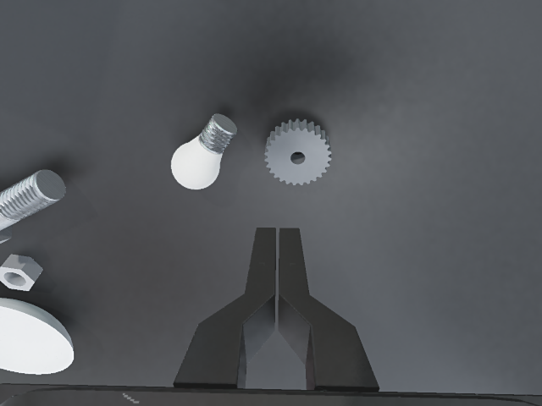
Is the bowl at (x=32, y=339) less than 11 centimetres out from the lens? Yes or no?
No

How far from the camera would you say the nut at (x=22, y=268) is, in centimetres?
21.3 centimetres

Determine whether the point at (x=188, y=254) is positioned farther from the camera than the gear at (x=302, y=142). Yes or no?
Yes

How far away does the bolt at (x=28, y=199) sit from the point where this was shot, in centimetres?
16.7 centimetres

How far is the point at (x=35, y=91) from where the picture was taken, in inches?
6.2 inches

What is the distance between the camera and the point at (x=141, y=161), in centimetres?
17.6 centimetres

